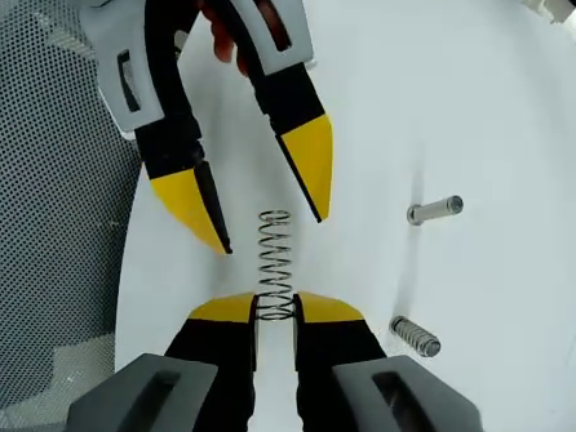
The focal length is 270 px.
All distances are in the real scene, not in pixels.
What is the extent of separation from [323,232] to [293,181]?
44 mm

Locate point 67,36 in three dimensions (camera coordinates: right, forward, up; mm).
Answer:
(-170, 124, 133)

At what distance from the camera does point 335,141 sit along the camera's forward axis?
20.7cm

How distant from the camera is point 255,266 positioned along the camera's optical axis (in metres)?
0.196

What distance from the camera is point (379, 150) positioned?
0.680ft

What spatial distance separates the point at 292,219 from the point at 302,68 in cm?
12.1

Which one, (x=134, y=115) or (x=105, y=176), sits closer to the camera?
(x=134, y=115)

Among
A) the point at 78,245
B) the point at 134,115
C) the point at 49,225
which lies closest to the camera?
the point at 134,115

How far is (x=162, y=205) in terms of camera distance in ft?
0.655

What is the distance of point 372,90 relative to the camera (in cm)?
21.3

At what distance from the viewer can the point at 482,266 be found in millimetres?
198

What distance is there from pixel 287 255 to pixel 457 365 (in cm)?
19.4

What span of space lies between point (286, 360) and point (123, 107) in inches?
7.64

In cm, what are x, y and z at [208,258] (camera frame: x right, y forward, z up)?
(-5.8, 19.6, -3.3)

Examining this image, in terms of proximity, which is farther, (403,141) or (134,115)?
(403,141)

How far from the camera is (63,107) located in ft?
0.475

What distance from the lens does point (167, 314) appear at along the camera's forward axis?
0.190 meters

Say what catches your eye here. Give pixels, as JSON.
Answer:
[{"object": "spring", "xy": [271, 250]}]
